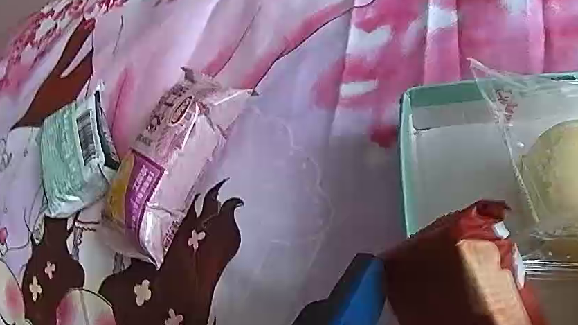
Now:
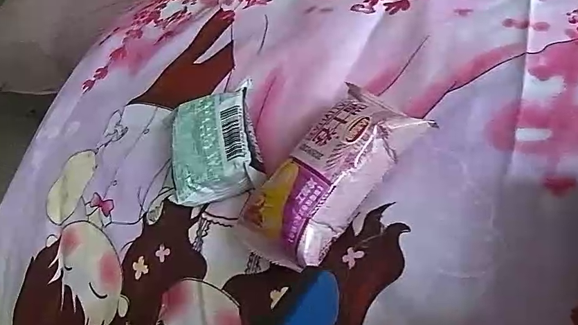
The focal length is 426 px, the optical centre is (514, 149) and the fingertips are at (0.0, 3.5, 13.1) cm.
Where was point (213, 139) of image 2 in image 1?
[72, 146]
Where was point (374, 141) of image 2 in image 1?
[196, 118]
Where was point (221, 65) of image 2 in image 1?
[82, 74]
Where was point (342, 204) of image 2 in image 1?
[175, 187]
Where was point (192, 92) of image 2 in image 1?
[60, 106]
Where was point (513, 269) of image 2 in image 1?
[343, 229]
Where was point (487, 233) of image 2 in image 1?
[315, 196]
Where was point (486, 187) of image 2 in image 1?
[312, 149]
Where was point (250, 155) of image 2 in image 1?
[104, 156]
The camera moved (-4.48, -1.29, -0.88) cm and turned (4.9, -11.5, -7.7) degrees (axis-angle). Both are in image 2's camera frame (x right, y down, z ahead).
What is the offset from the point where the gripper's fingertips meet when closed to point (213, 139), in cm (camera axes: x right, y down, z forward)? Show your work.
In image 1: (72, 146)
Lens distortion: too large to triangulate
Estimated depth ≈ 19.3 cm
Right of the camera ≈ -16.7 cm
Down from the camera ≈ -0.6 cm
From the fingertips = (right, down, depth) - fingertips = (-16.7, -0.6, 19.3) - (0.0, 3.5, 13.1) = (-16.7, -4.1, 6.2) cm
Is that point where the fingertips would close? no
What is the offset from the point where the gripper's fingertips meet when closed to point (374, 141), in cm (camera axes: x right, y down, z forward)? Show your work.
In image 1: (196, 118)
Lens distortion: too large to triangulate
Estimated depth ≈ 19.2 cm
Right of the camera ≈ -6.6 cm
Down from the camera ≈ -0.4 cm
From the fingertips = (right, down, depth) - fingertips = (-6.6, -0.4, 19.2) - (0.0, 3.5, 13.1) = (-6.6, -3.9, 6.1) cm
Is that point where the fingertips would close? no
